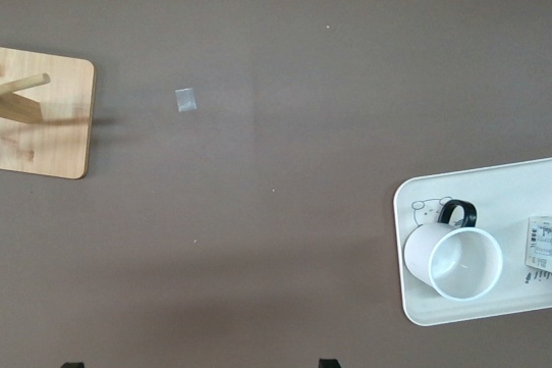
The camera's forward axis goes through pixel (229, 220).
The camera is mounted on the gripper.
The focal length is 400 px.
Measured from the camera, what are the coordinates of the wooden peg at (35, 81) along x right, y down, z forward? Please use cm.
-19.0, -13.6, 38.3
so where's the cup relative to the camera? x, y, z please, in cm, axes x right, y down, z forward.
33.8, 6.0, 57.9
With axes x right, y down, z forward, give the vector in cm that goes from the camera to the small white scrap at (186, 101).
-5.9, -16.5, 54.7
